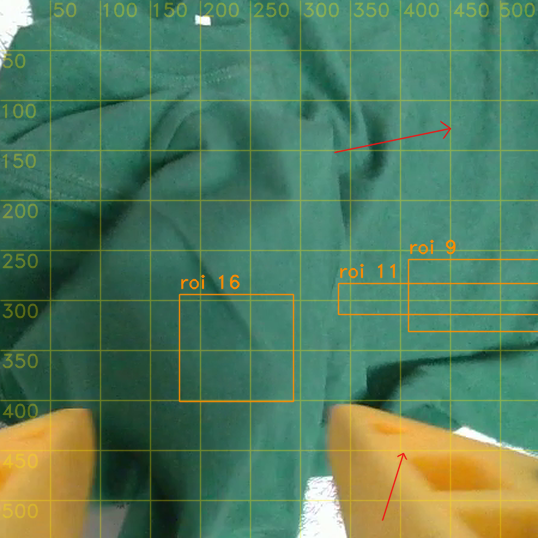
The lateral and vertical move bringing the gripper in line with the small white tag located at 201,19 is 0.1 inches left and 3.0 inches up.
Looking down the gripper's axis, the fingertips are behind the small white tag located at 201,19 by 8.6 inches.
